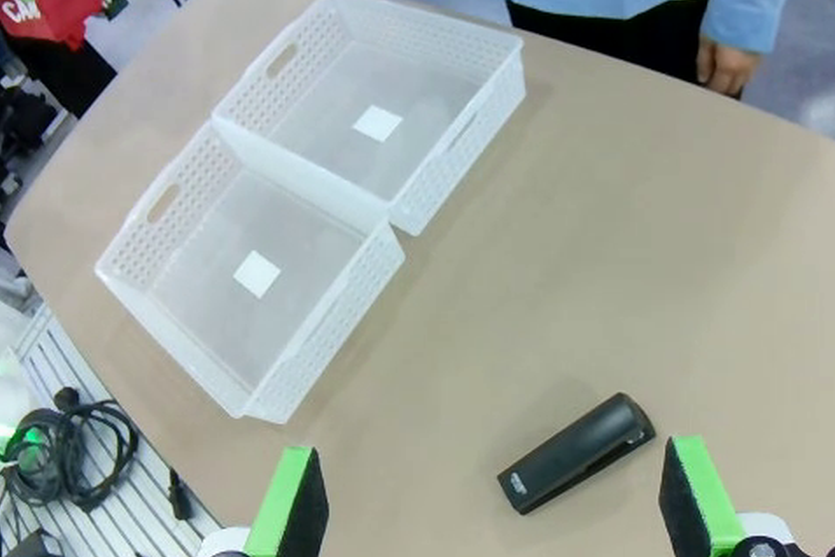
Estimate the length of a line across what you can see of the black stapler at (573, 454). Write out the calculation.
Actual span ≈ 11.4 cm
Endpoints: (507, 497), (643, 410)
Span in the image = sqrt((643 - 507)^2 + (497 - 410)^2) = 161 px
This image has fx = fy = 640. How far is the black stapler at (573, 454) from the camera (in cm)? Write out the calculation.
Depth = focal length * actual span / span in the image = 640 * 11.4 / 161 = 45.3 cm
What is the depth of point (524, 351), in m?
0.522
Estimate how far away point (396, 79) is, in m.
0.699
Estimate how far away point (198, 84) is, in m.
0.815
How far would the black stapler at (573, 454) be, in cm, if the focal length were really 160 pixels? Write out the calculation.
Depth = focal length * actual span / span in the image = 160 * 11.4 / 161 = 11.3 cm
